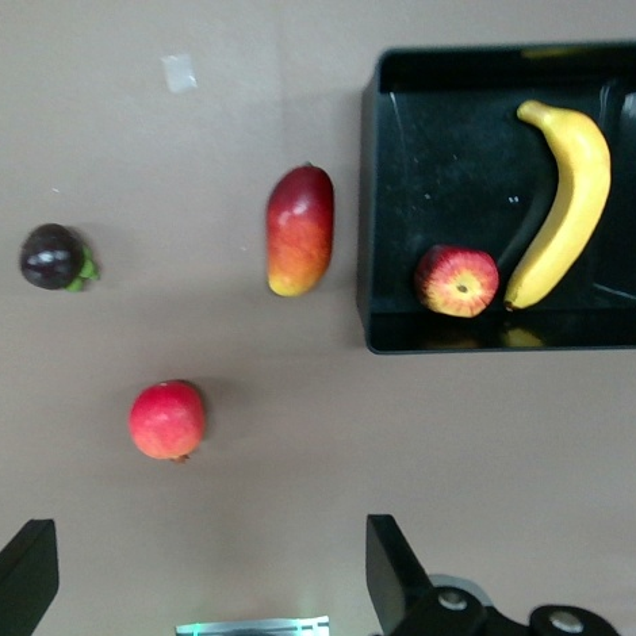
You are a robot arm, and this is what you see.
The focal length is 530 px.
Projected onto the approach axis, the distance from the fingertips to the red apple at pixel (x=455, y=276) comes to 31.5 cm.
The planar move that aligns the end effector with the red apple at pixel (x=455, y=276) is 19.6 cm to the right and 8.3 cm up.
